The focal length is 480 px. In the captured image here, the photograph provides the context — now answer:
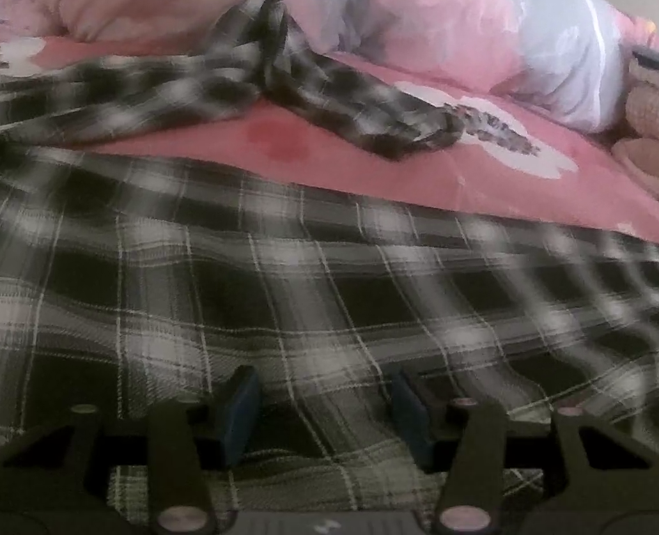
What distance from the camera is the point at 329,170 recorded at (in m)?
0.329

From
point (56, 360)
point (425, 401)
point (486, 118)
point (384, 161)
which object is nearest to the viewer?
point (425, 401)

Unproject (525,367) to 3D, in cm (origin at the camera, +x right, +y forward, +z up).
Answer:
(8.6, 19.4, -4.4)

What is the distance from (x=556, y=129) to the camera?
2.210 ft

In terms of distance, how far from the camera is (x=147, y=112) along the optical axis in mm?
308

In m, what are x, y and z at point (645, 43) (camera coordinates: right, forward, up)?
(0.583, 0.666, 0.412)

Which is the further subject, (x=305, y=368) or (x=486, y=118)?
(x=486, y=118)

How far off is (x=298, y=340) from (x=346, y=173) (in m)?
0.182

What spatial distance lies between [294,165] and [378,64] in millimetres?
386

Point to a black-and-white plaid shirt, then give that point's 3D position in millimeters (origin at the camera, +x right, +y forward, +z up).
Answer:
(256, 292), at (-29, 190, -10)

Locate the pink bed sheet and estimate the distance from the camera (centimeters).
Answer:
[512, 188], 40.0 centimeters

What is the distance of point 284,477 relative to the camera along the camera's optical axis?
0.424 ft

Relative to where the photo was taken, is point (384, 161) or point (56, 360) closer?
point (56, 360)

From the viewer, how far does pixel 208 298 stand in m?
0.181

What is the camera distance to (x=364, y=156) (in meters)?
0.365

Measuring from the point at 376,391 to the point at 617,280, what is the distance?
22.2cm

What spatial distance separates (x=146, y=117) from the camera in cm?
30.4

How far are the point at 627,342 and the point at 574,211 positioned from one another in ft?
0.647

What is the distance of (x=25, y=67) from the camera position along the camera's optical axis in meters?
0.368
